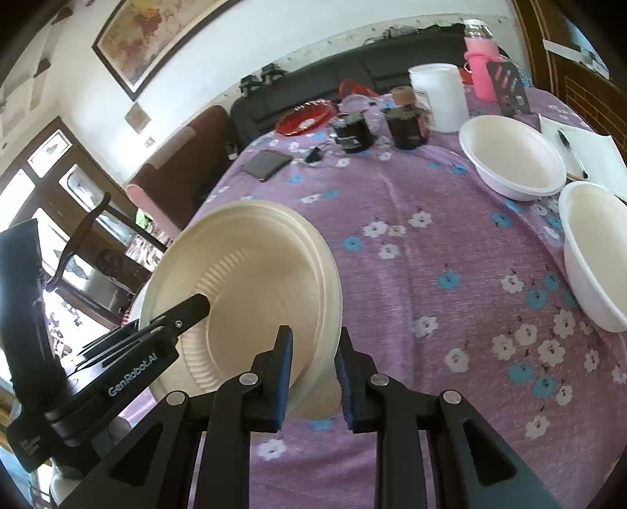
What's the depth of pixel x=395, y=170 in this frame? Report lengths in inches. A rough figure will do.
11 inches
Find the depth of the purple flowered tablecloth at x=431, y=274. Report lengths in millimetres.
191 millimetres
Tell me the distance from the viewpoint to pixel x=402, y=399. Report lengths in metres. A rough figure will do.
0.06 metres
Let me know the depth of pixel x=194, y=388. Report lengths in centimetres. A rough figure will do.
14 centimetres
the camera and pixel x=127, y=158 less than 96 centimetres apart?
no
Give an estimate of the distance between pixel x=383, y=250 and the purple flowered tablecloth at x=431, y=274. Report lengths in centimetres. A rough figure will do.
6 centimetres
